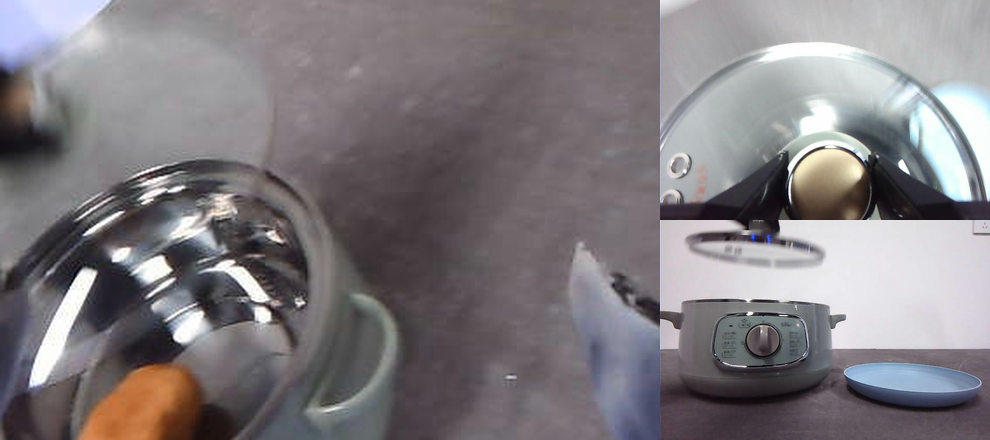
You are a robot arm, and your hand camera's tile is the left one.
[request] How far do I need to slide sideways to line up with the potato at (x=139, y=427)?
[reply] left: 9.4 cm
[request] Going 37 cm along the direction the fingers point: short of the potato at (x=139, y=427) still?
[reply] no
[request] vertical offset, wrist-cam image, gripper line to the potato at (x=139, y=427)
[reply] down: 24.4 cm
